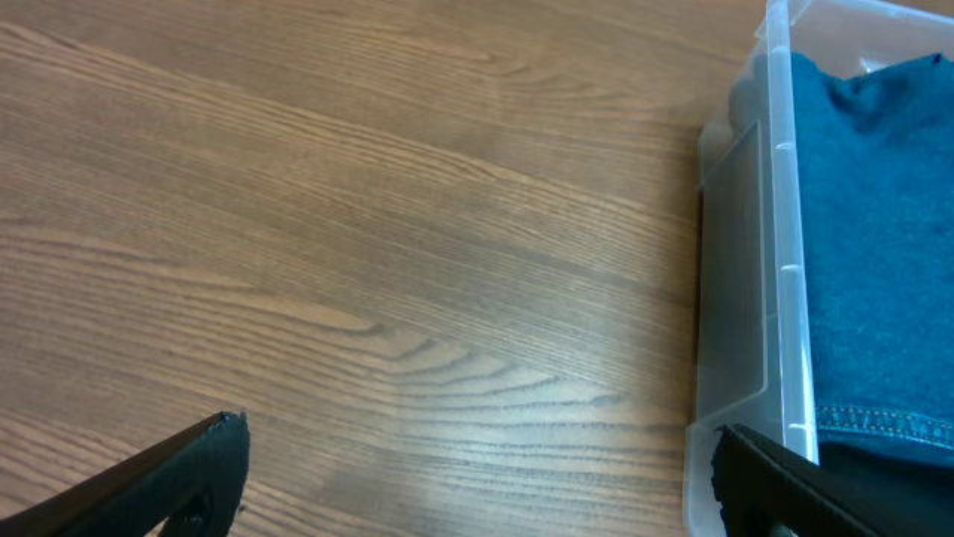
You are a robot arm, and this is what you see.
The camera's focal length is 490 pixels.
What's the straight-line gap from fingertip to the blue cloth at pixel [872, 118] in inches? 15.6 inches
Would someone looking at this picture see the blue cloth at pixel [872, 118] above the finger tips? yes
